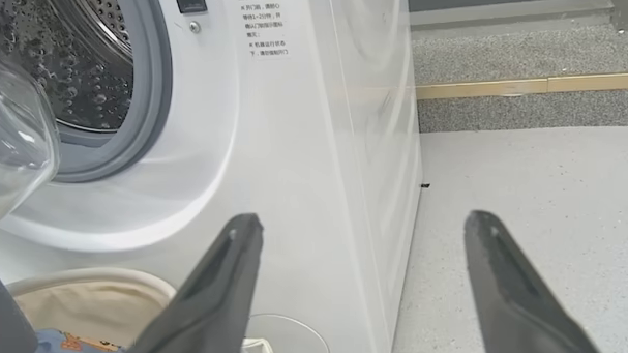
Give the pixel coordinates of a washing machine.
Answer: (326, 94)
